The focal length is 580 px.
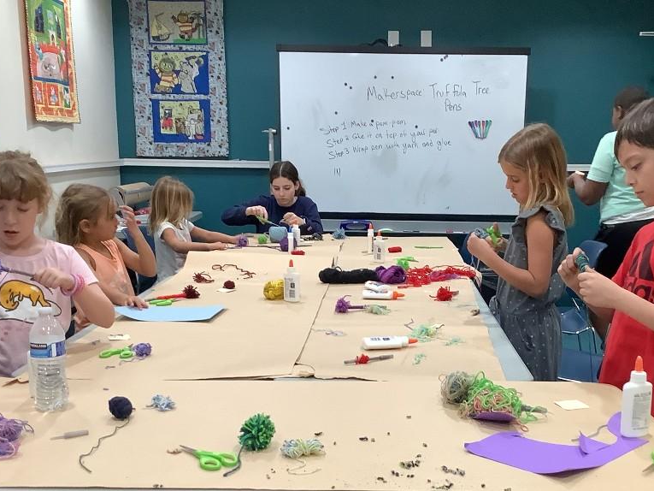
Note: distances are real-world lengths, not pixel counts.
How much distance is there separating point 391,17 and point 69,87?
2403mm

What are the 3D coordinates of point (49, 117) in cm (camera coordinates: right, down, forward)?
(-169, -78, 365)

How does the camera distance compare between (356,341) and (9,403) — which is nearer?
(9,403)

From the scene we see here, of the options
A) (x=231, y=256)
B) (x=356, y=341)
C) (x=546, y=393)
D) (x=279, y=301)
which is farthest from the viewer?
(x=231, y=256)

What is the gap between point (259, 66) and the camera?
4660 millimetres

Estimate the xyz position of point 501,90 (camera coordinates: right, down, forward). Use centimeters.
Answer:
(130, -116, 426)

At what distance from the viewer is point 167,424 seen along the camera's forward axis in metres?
1.09

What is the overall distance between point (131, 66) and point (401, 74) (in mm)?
2153

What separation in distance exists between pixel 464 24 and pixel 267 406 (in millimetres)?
4097

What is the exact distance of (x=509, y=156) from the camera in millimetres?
1832

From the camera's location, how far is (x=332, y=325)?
175 centimetres

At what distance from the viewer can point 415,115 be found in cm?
438

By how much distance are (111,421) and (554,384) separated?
89 cm

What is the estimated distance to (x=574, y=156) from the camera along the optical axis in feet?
15.1

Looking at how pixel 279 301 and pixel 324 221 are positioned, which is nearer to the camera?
pixel 279 301

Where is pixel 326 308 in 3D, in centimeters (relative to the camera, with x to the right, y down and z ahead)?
(0, 21, 195)

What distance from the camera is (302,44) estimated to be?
434cm

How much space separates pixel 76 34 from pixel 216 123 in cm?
115

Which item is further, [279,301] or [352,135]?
[352,135]

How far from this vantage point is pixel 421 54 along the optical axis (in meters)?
4.28

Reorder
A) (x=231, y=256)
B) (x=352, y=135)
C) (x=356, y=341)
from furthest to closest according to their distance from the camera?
(x=352, y=135) → (x=231, y=256) → (x=356, y=341)

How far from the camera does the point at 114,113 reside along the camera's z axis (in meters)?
4.77

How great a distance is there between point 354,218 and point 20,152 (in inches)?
122
